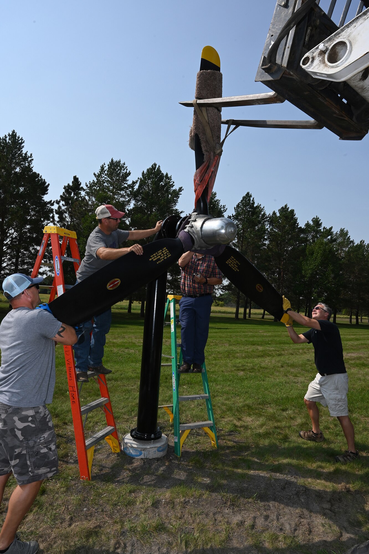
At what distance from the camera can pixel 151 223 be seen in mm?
34469

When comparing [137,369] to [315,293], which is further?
[315,293]

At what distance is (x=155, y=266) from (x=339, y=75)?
2554mm

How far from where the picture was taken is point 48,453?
3.18 m

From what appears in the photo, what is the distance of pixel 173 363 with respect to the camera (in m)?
5.41

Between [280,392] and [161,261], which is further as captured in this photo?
[280,392]

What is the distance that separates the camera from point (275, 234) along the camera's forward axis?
5278 cm

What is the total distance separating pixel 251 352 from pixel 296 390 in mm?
6237

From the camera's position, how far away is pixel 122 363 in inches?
430

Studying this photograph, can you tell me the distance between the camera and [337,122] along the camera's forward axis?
2955 millimetres

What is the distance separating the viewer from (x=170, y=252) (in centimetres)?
429

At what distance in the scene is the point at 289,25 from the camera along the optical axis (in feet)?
8.11

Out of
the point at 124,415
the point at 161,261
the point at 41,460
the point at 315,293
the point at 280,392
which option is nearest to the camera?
the point at 41,460

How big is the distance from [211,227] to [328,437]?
4.22 meters

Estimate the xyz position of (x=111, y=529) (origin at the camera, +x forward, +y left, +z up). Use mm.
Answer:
(3494, 687, -2384)

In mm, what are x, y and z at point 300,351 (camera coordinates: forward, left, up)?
(16062, -5020, -3252)

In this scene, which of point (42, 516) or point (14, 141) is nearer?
point (42, 516)

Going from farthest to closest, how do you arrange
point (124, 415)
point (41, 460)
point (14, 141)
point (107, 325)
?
point (14, 141)
point (124, 415)
point (107, 325)
point (41, 460)

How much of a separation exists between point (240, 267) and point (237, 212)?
49.4m

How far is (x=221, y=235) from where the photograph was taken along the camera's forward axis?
4.07 meters

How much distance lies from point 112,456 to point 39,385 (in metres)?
2.36

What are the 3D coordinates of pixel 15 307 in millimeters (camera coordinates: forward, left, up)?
(3385, 1544, -280)

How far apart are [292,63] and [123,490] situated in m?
4.42
